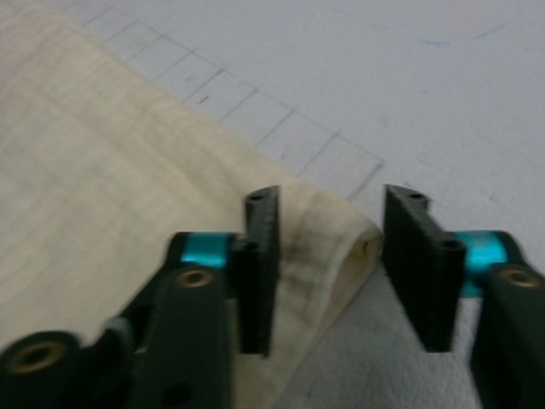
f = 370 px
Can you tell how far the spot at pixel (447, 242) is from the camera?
The spot at pixel (447, 242) sits about 6.9 centimetres away.
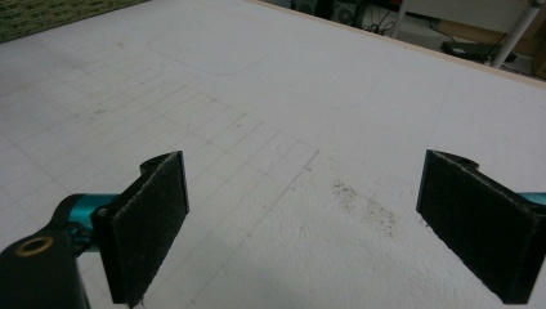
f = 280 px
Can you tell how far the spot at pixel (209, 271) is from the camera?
The spot at pixel (209, 271) sits about 15.8 centimetres away.
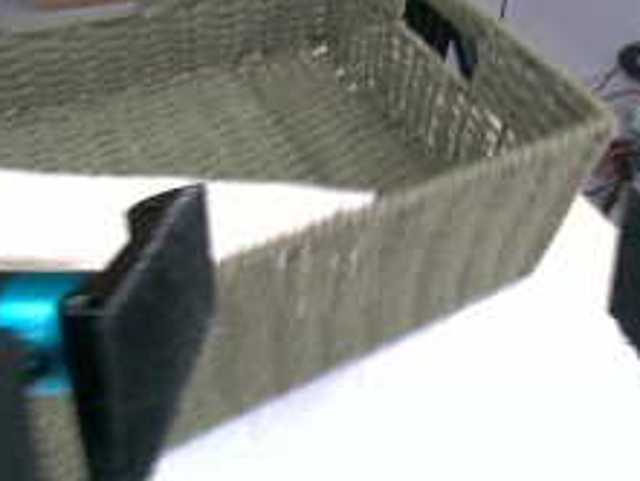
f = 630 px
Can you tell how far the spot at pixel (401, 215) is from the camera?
The spot at pixel (401, 215) sits about 24.0 centimetres away.
